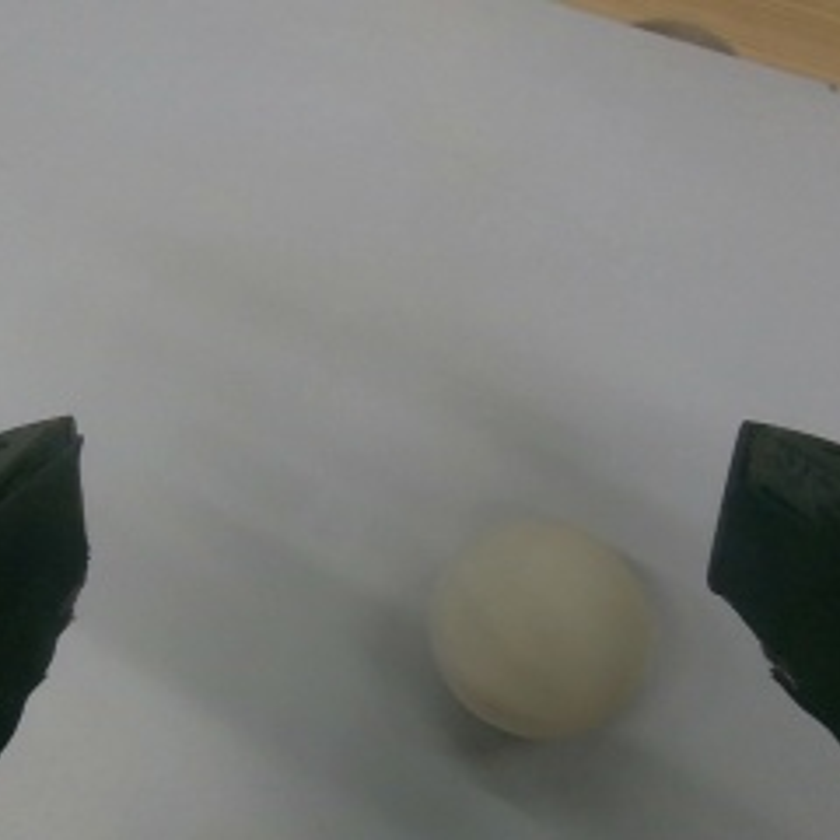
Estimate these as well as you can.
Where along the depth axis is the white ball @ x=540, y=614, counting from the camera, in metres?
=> around 0.129 metres
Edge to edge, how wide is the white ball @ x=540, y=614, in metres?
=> around 0.038 metres
